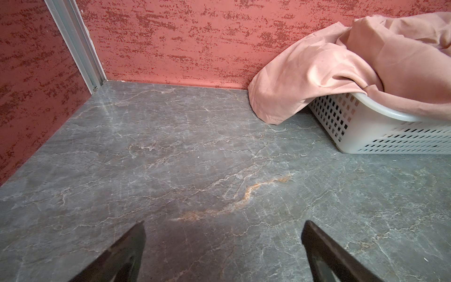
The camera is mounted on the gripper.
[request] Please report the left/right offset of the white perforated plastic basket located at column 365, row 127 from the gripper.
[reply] 0.211 metres right
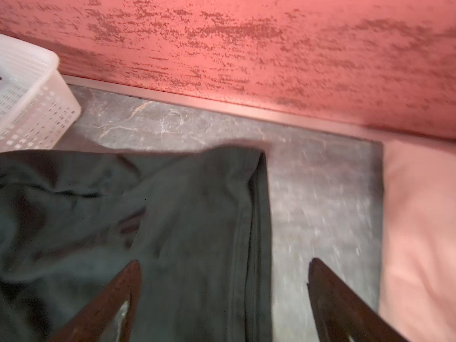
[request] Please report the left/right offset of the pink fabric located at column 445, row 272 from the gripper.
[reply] 0.210 metres right
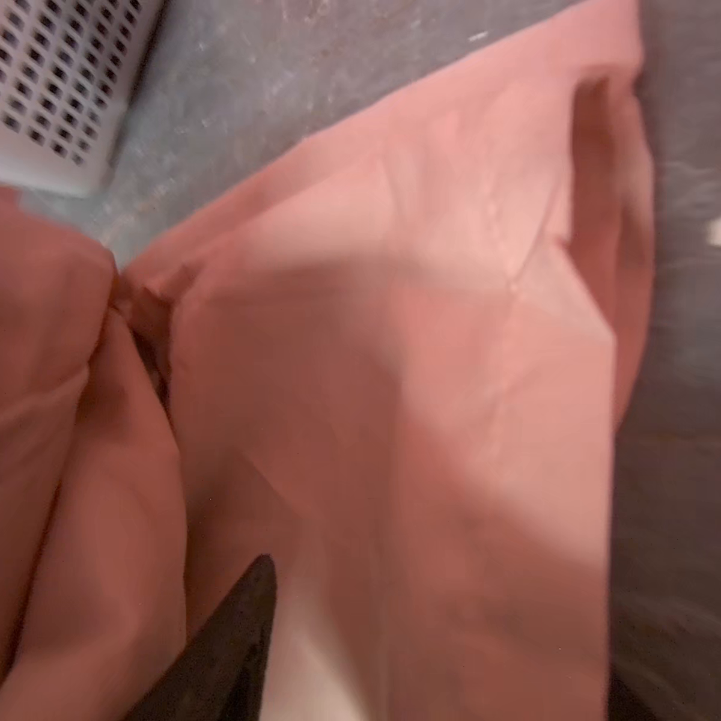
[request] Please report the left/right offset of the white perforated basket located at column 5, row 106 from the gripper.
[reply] 0.226 metres left
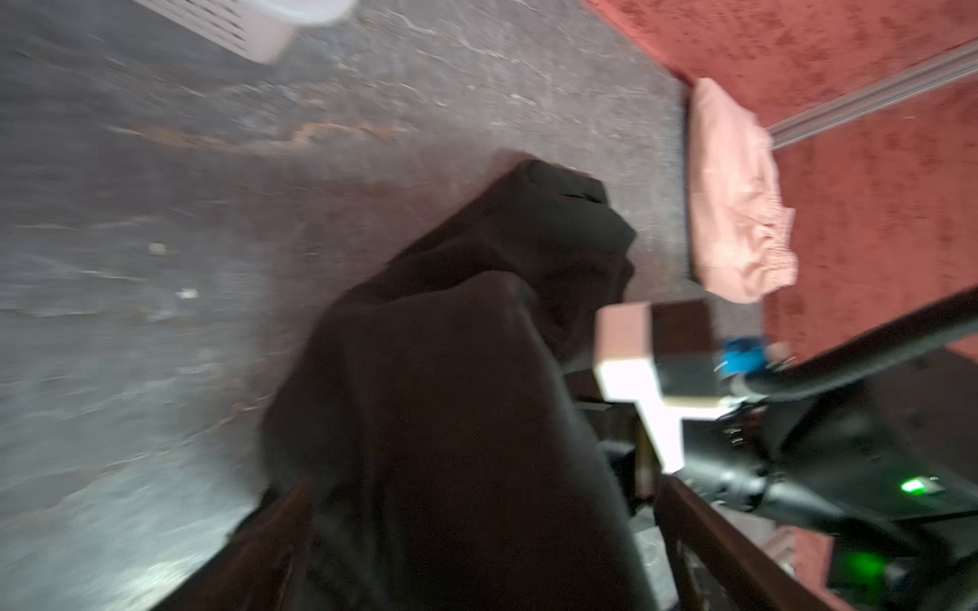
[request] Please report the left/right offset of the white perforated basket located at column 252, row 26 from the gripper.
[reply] 0.125 metres left
